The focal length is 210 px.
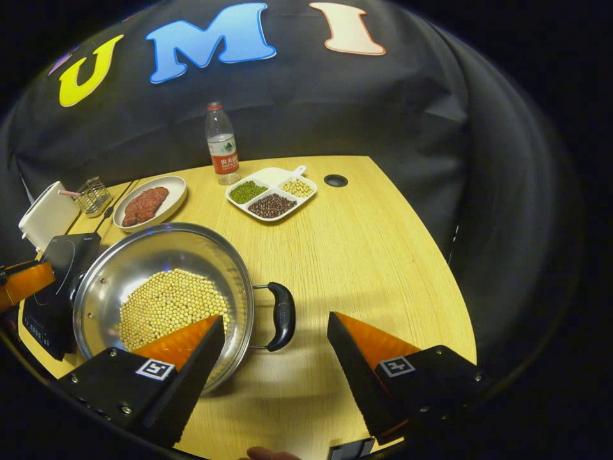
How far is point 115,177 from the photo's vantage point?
0.458 m

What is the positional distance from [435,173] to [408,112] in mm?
229

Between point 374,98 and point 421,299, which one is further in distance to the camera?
point 374,98

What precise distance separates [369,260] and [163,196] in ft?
1.566

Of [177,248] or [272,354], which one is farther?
[177,248]

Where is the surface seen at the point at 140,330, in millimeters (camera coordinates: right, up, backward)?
(-221, -159, -178)

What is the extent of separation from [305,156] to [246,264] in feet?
1.346

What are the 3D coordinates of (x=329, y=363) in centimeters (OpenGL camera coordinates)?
(3.5, -17.2, -18.8)

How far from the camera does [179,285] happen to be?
0.244 metres

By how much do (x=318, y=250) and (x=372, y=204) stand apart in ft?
0.567

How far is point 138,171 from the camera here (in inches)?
19.11

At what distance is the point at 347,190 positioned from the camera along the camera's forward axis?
0.434 m

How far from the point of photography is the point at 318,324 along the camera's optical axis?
0.742 feet

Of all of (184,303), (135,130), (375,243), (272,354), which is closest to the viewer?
(272,354)

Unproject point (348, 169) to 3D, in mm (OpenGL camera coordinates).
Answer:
(112, 176, -505)

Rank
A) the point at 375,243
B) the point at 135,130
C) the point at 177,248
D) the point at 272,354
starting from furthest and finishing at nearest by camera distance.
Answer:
the point at 135,130, the point at 375,243, the point at 177,248, the point at 272,354

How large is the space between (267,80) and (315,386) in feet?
2.141

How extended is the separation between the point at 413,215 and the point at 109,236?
2.248ft

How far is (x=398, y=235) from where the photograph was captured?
0.338m

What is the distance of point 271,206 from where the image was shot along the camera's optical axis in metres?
0.371

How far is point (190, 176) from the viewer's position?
503 mm

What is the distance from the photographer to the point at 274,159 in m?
0.550

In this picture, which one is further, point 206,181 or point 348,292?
point 206,181
